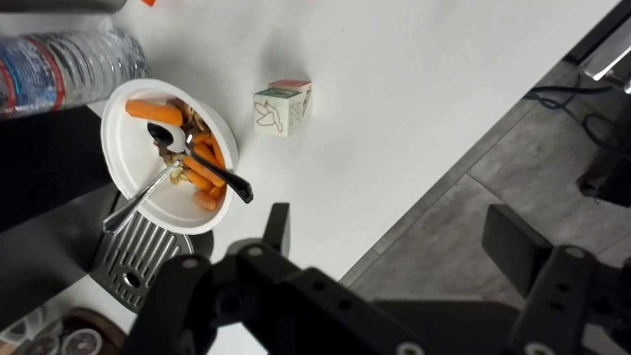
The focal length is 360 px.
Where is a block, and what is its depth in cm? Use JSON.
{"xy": [277, 101], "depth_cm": 27.1}
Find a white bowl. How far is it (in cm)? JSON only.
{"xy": [134, 161], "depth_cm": 38.5}
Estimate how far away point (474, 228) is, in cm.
119.2
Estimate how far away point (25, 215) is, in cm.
30.4
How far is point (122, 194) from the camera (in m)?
0.411
